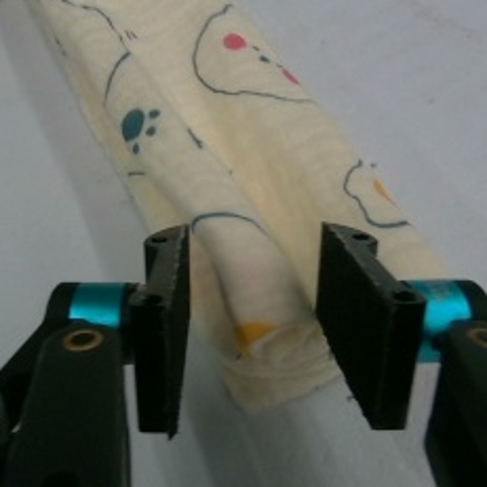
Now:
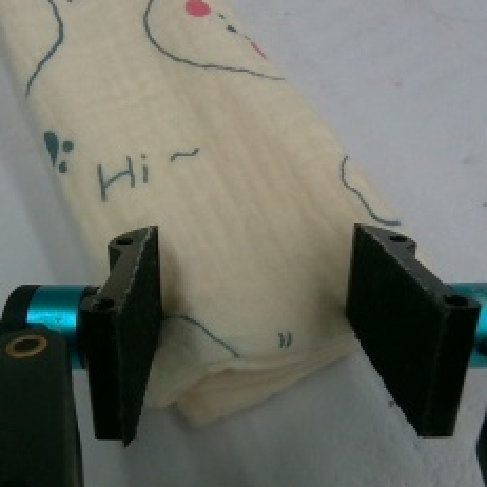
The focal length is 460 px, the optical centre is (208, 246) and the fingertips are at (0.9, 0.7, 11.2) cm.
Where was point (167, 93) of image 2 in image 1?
[207, 122]
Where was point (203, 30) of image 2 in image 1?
[237, 62]
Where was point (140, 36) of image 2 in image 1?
[190, 75]
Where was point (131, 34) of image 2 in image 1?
[183, 74]
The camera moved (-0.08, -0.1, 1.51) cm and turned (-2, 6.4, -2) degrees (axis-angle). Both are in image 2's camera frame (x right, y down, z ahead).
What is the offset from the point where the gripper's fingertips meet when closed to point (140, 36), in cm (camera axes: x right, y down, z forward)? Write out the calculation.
Same point in image 1: (190, 75)
Lens distortion: small
Corrected for the turn = (190, 75) rotated by (2, -6.4, 2) degrees = (144, 53)
Disparity in y = 53 - 36 = 17 px
Pixels from centre = 53 - 246 = -193 px
Depth = (focal length * move down - pixels from centre * move ahead) / disparity = (460 * (-0.1) - (-193) * 1.51) / 17 = (-46 - (-291.43)) / 17 = 245.43 / 17 = 14.4 cm
Right of the camera = (x - centre x) * depth / focal length = (140 - 208) * 14.4 / 460 = -2.1 cm
Down from the camera = (y - centre y) * depth / focal length = (36 - 246) * 14.4 / 460 = -6.6 cm
From the fingertips = (right, down, depth) - fingertips = (-2.1, -6.6, 14.4) - (0.9, 0.7, 11.2) = (-3.0, -7.3, 3.2) cm
Is that point where the fingertips would close? no
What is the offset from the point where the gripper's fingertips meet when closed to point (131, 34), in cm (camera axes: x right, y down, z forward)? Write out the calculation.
Same point in image 1: (183, 74)
Lens distortion: small
Corrected for the turn = (183, 74) rotated by (2, -6.4, 2) degrees = (137, 52)
Disparity in y = 52 - 34 = 18 px
Pixels from centre = 52 - 246 = -194 px
Depth = (focal length * move down - pixels from centre * move ahead) / disparity = (460 * (-0.1) - (-194) * 1.51) / 18 = (-46 - (-292.94)) / 18 = 246.94 / 18 = 13.7 cm
Right of the camera = (x - centre x) * depth / focal length = (131 - 208) * 13.7 / 460 = -2.3 cm
Down from the camera = (y - centre y) * depth / focal length = (34 - 246) * 13.7 / 460 = -6.3 cm
From the fingertips = (right, down, depth) - fingertips = (-2.3, -6.3, 13.7) - (0.9, 0.7, 11.2) = (-3.2, -7.0, 2.5) cm
Is that point where the fingertips would close? no
